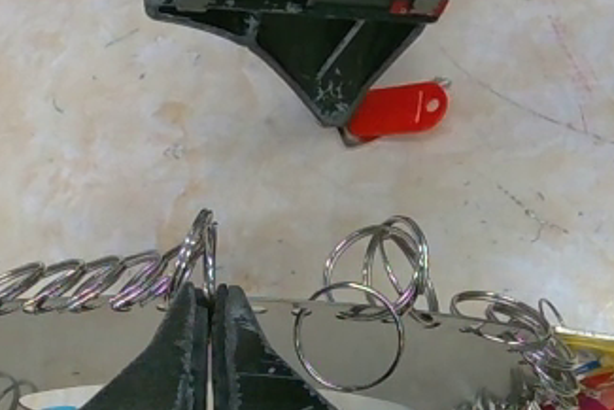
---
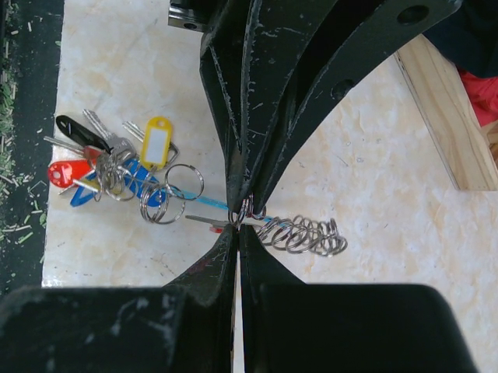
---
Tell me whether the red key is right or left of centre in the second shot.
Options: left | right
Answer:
left
